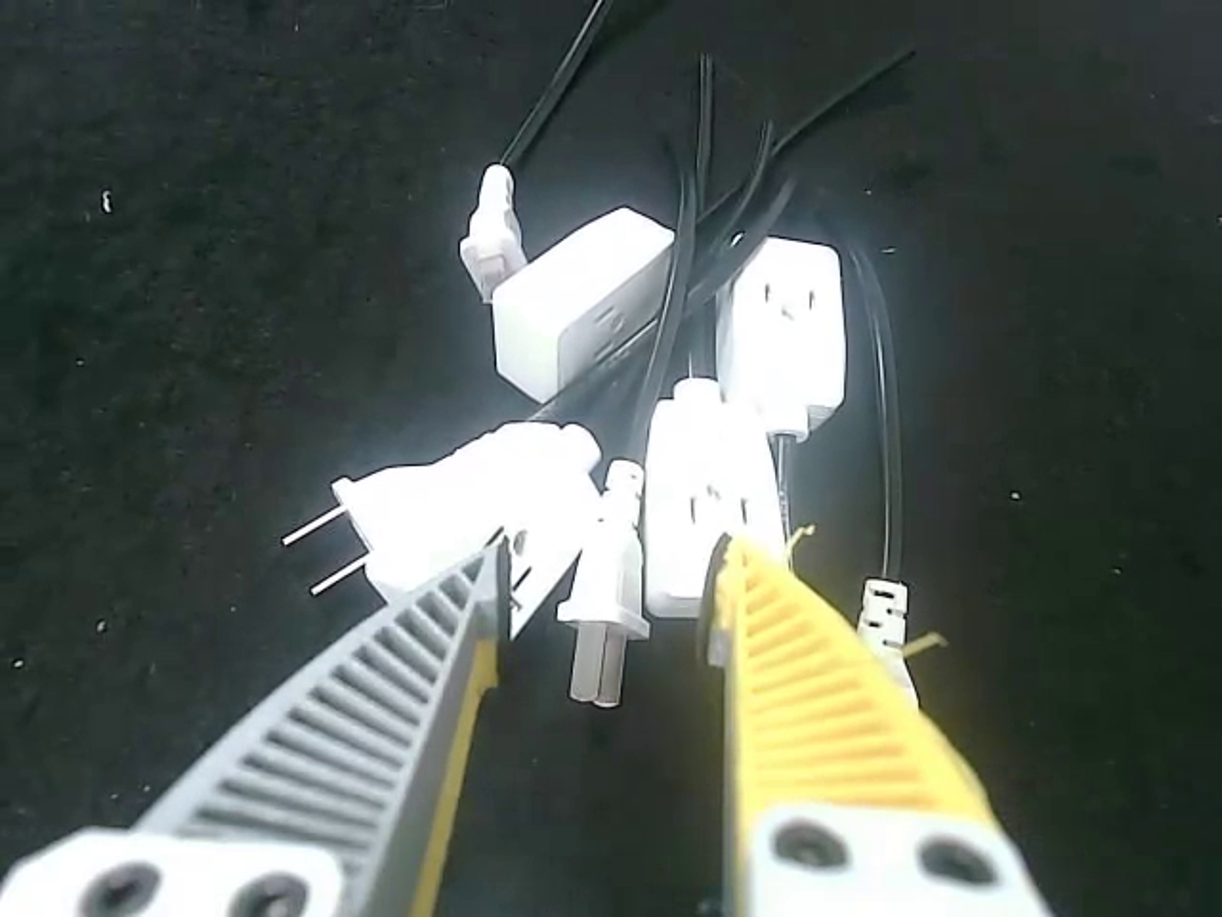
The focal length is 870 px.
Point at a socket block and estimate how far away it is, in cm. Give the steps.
Pixel: (697, 488)
Edges: (646, 498), (778, 498)
Size in the image = 778 − 646 = 132 px
True size ≈ 3.1 cm
Depth = focal length × true size ÷ size in the image = 870 × 3.1 ÷ 132 = 20.4 cm
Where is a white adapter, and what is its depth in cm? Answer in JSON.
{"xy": [583, 316], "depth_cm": 20.3}
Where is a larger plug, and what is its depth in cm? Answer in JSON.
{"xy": [447, 520], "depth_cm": 18.9}
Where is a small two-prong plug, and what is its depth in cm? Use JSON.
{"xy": [602, 619], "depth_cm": 17.9}
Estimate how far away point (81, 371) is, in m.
0.216
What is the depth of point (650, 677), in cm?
19.9
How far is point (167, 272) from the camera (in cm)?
23.3
